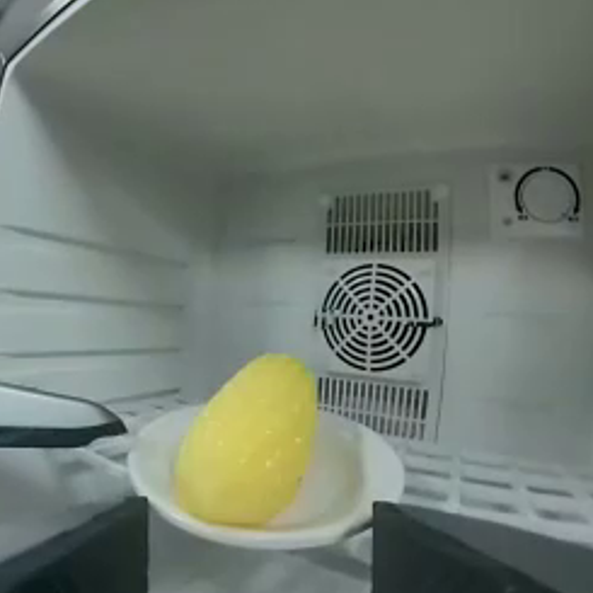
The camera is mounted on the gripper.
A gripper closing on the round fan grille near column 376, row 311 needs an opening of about 82 millimeters.
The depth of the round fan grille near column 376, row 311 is 262 millimeters.
